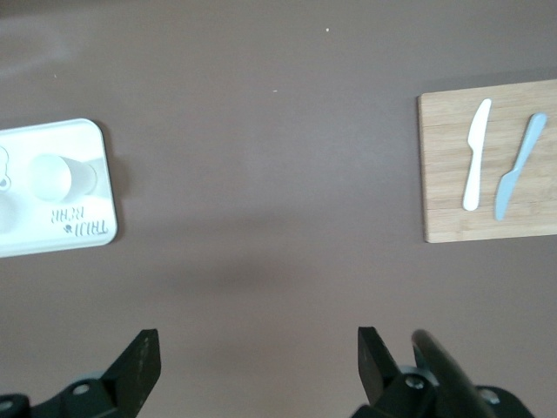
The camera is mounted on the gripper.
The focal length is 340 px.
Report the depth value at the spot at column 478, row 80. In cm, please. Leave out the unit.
52.6
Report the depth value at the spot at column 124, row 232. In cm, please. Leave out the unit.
59.3
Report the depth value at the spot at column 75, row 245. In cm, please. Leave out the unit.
59.7
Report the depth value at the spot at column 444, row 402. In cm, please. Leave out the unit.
9.8
